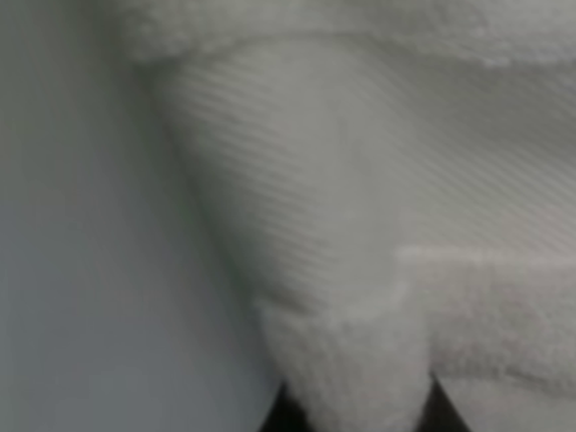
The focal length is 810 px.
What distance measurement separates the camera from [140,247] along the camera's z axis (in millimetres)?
117

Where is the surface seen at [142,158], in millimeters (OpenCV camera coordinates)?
(-20, -8, 112)

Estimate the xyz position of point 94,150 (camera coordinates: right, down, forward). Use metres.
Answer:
(-0.026, -0.009, 0.112)

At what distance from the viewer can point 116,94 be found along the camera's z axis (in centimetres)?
10.9

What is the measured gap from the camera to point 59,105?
110 mm

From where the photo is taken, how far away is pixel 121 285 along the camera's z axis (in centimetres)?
11.9

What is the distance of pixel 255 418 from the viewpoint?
0.415 feet

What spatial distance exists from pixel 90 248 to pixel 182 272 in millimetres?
13

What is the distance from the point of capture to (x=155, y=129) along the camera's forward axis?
110 mm

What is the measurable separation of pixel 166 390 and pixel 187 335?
0.034 ft

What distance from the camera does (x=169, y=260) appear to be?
11.7 centimetres

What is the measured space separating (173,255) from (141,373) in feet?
0.068

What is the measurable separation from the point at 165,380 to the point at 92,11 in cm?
5.6

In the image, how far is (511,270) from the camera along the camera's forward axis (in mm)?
108

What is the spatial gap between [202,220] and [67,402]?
3.8 centimetres

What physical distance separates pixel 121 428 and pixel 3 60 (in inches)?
2.31

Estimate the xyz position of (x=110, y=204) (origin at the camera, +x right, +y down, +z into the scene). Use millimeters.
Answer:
(-25, -2, 115)

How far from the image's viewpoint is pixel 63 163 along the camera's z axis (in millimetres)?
113
